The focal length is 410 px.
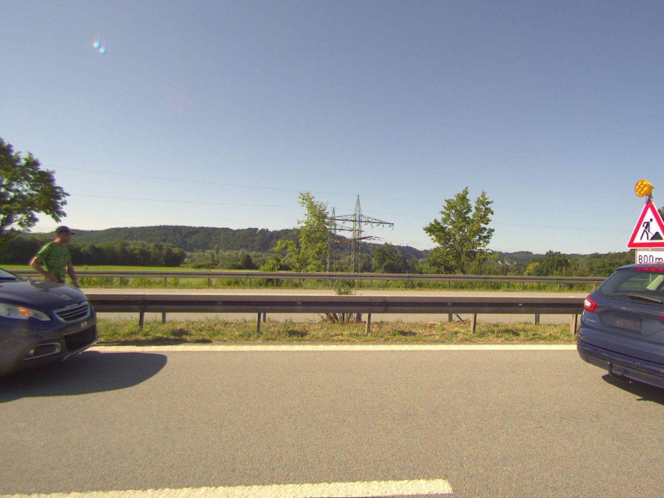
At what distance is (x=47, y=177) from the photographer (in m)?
25.6

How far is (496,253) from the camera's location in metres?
25.0

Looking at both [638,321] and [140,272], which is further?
[140,272]

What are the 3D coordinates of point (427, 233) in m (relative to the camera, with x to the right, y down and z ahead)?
(6.58, -1.06, 27.76)

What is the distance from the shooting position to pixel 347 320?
8221mm

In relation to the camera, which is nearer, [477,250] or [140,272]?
[140,272]

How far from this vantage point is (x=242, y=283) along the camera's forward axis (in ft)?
65.8

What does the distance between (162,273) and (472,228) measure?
58.9 ft

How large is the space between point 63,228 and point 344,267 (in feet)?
59.1

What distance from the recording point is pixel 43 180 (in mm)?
25631

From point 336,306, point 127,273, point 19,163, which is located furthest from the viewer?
point 19,163

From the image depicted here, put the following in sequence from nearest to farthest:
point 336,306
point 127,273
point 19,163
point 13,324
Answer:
point 13,324 < point 336,306 < point 127,273 < point 19,163

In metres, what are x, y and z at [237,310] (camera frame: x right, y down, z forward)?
(-1.59, 0.99, 6.99)

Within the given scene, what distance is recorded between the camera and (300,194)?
2512 centimetres

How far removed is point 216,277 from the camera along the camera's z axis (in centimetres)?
2342

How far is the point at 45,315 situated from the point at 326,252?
67.6ft

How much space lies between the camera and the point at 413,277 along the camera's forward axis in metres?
20.5

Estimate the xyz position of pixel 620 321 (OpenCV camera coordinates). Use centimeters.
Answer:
(305, 74, 417)

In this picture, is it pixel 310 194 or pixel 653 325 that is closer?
pixel 653 325

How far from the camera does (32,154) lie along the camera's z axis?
1012 inches

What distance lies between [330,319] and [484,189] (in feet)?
72.2

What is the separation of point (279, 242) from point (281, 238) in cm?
45

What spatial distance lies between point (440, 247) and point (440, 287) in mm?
7980
